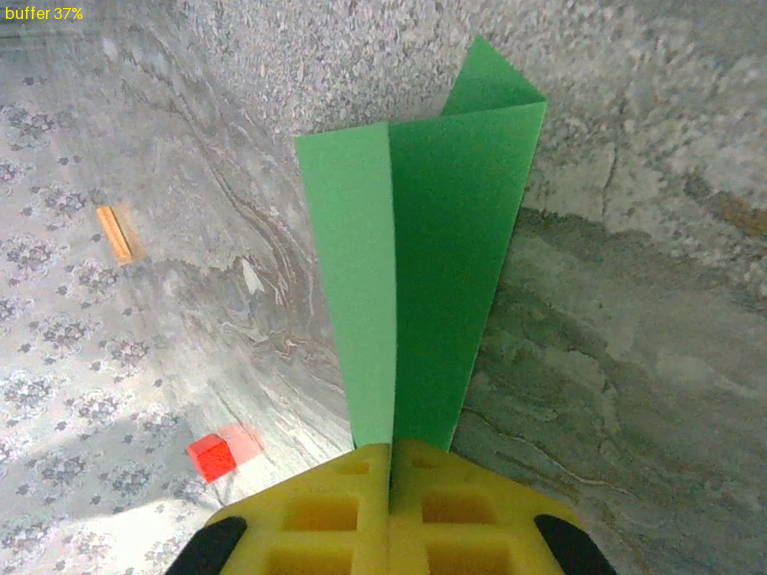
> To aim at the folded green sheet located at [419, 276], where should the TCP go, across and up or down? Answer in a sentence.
Getting the TCP in line with the folded green sheet located at [419, 276] takes 0.7 centimeters right and 2.8 centimeters up.
